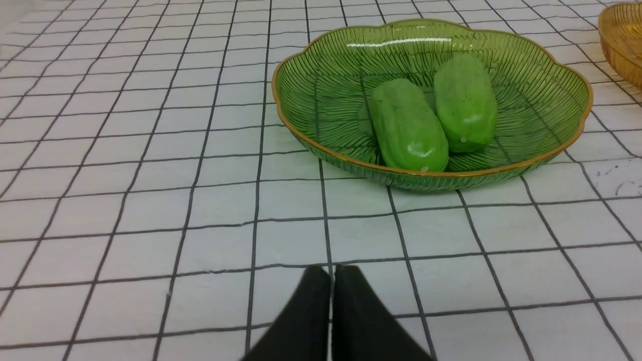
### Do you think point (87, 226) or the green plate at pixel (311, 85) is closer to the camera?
point (87, 226)

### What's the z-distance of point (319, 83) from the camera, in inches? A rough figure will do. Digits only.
17

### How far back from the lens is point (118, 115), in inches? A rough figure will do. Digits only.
17

